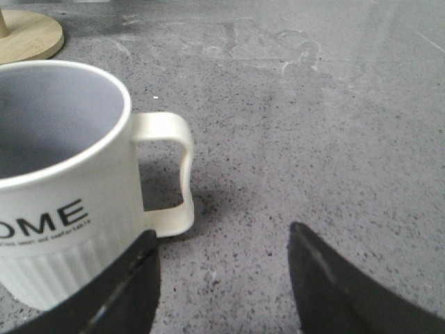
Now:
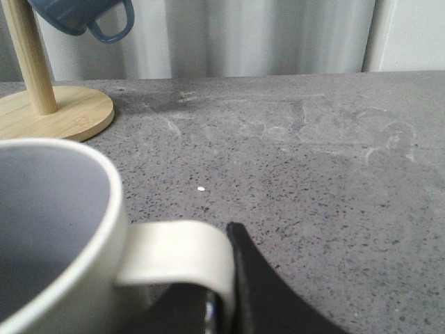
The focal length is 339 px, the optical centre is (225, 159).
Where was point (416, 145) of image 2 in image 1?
[320, 59]
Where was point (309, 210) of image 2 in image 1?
[239, 108]
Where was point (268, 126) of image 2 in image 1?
[206, 46]
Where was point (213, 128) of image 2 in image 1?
[158, 48]
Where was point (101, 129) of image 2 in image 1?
[55, 51]
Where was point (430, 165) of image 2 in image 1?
[327, 73]
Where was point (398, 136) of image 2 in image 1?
[307, 52]
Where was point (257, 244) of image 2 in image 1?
[203, 132]
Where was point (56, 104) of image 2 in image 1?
[7, 27]
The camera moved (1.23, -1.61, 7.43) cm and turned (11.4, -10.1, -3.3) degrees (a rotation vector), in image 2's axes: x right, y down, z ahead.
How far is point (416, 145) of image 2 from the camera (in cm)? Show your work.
Match in image 1: (320, 59)
Lens distortion: small
Without the rotation = (320, 59) rotated by (-11.4, 10.1, 3.3) degrees = (388, 132)
Shift in x = 388 − 416 = -28 px
Pixels from centre = 388 − 225 = 163 px
Depth = (focal length × move right − pixels from centre × move ahead) ÷ shift = (339 × 1.23 − 163 × 7.43) ÷ (-28) = (416.97 − 1211.09) ÷ (-28) = -794.12 ÷ (-28) = 28.4 cm
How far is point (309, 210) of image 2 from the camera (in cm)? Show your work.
Match in image 1: (239, 108)
Lens distortion: small
Without the rotation = (239, 108) rotated by (-11.4, 10.1, 3.3) degrees = (301, 178)
Shift in y = 178 − 210 = -32 px
Pixels from centre = 178 − 159 = 19 px
Depth = (focal length × move down − pixels from centre × move ahead) ÷ shift = (339 × (-1.61) − 19 × 7.43) ÷ (-32) = (-545.79 − 141.17) ÷ (-32) = -686.96 ÷ (-32) = 21.5 cm
